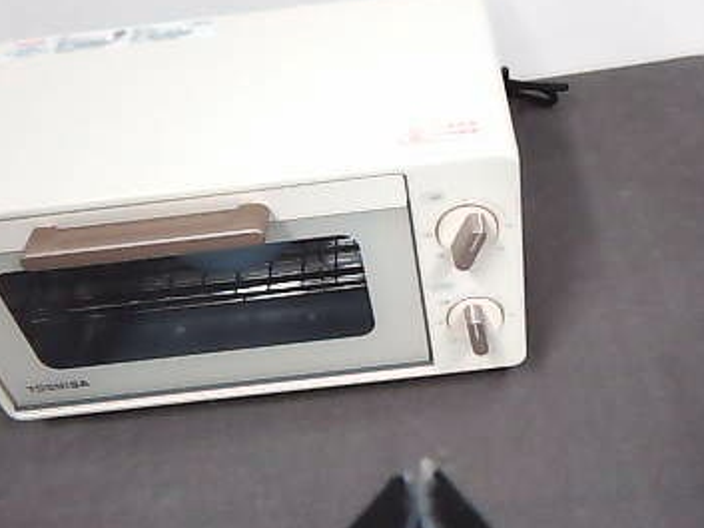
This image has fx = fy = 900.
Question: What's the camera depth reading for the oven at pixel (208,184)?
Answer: 51.1 centimetres

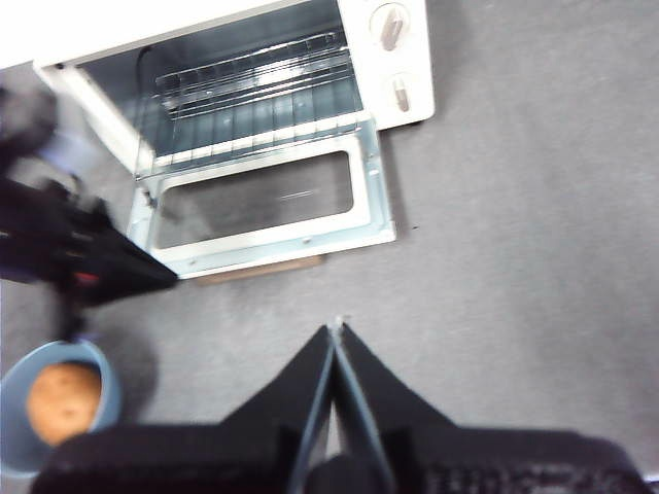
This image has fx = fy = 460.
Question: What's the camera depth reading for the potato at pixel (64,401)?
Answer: 40.2 centimetres

